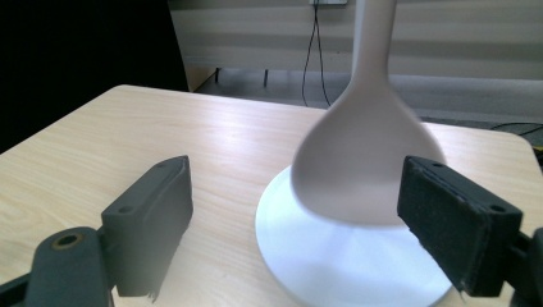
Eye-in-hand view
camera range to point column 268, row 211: 318 millimeters
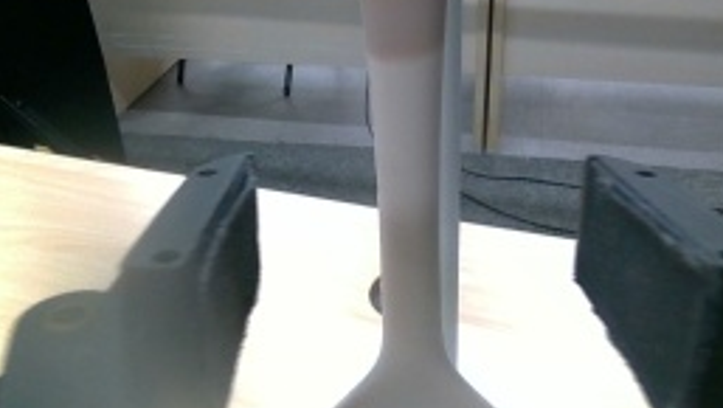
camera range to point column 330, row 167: 1759 millimeters
